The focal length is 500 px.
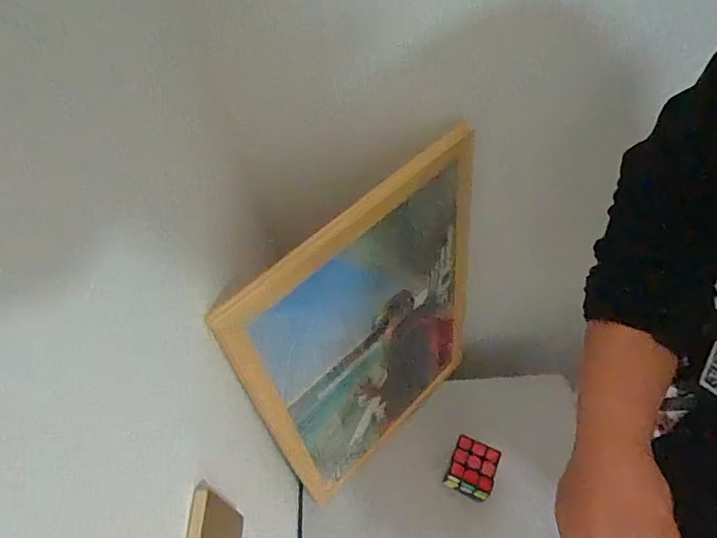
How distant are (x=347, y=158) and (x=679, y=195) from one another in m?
0.353

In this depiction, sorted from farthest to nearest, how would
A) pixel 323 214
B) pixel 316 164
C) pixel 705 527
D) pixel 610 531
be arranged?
pixel 323 214 > pixel 316 164 > pixel 705 527 > pixel 610 531

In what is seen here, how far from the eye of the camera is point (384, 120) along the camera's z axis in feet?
1.861

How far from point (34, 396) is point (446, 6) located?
562 mm

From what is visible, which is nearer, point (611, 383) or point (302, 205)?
point (611, 383)

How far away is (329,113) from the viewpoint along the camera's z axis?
544 mm

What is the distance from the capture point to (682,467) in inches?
17.99

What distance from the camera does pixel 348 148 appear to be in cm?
59.4

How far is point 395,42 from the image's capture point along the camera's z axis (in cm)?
46.7

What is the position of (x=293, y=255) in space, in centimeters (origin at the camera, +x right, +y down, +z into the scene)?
(-4.9, -1.0, 37.7)

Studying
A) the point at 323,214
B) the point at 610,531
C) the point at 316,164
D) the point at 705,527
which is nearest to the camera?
the point at 610,531

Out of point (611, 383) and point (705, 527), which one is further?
point (705, 527)

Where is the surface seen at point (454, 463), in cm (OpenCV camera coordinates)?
(12.0, 24.4, 62.3)

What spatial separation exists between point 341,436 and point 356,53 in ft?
1.361

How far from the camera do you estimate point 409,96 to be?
544 millimetres

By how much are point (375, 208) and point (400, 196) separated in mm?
29

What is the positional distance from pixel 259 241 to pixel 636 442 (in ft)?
1.537

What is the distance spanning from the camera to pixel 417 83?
1.738ft

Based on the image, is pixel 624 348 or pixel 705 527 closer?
pixel 624 348

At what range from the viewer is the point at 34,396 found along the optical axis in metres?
0.527

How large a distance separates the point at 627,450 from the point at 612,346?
0.076m

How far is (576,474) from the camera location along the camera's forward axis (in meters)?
0.376

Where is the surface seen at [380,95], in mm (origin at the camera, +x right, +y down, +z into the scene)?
(23, -186, 532)
